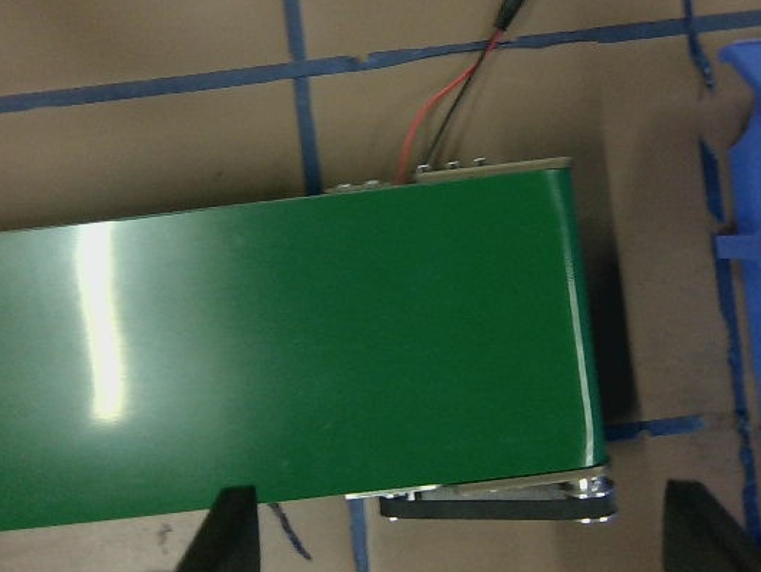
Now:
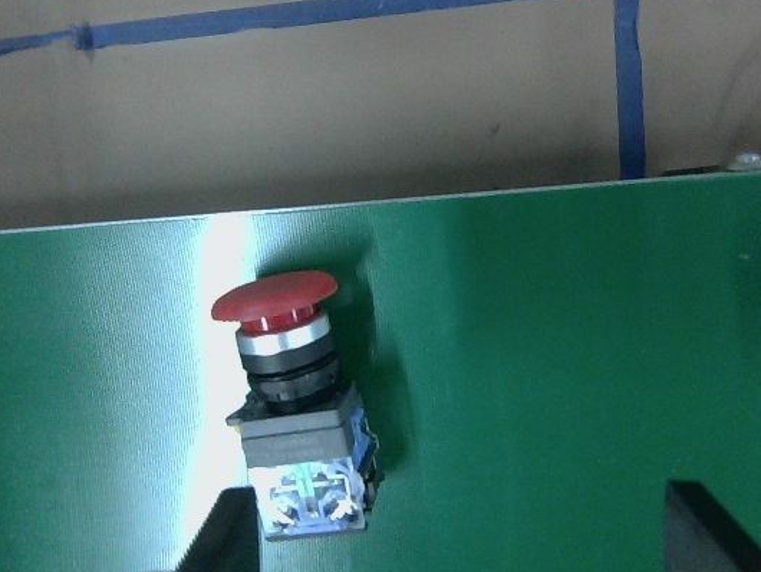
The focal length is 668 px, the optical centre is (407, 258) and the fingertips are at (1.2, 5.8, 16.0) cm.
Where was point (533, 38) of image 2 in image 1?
[240, 112]
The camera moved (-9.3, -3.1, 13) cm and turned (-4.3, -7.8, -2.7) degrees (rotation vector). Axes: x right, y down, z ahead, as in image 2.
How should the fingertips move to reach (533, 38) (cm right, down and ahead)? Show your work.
Same point in image 1: (240, 112)
Lens distortion: small
Corrected for the turn = (240, 112) rotated by (4.3, 7.8, 2.7) degrees = (340, 57)
Disparity in x = 340 − 533 = -193 px
Pixels from centre = 340 − 407 = -67 px
Depth = (focal length × move right − pixels from centre × move ahead) ÷ disparity = (668 × (-9.3) − (-67) × 13) ÷ (-193) = (-6212.4 − (-871)) ÷ (-193) = -5341.4 ÷ (-193) = 27.7 cm
Right of the camera = (x − centre x) × depth ÷ focal length = (533 − 407) × 27.7 ÷ 668 = 5.2 cm
Down from the camera = (y − centre y) × depth ÷ focal length = (38 − 258) × 27.7 ÷ 668 = -9.1 cm
From the fingertips = (right, down, depth) − fingertips = (5.2, -9.1, 27.7) − (1.2, 5.8, 16.0) = (4.0, -14.9, 11.7) cm
Between the fingers? no
